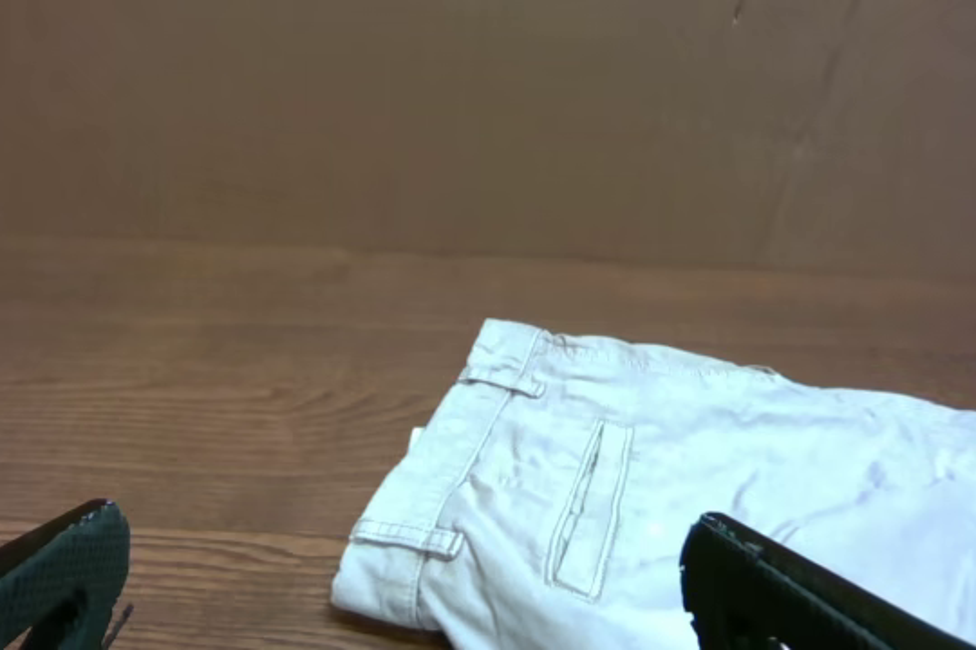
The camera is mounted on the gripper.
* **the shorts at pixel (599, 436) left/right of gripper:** right
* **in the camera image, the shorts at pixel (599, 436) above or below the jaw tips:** above
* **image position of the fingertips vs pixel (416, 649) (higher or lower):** higher
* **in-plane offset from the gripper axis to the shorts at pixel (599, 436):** right by 0.11 m; down by 0.13 m
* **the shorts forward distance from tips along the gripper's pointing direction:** 0.20 m
